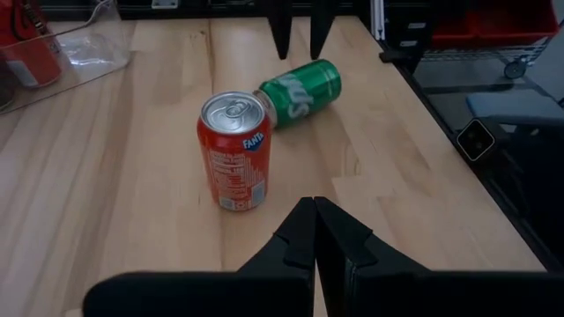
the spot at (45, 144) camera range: 36.1 centimeters
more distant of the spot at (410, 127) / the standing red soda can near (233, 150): the spot at (410, 127)
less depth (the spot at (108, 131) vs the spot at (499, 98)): the spot at (108, 131)
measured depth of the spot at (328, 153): 38.5 centimeters
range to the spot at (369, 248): 6.6 centimeters
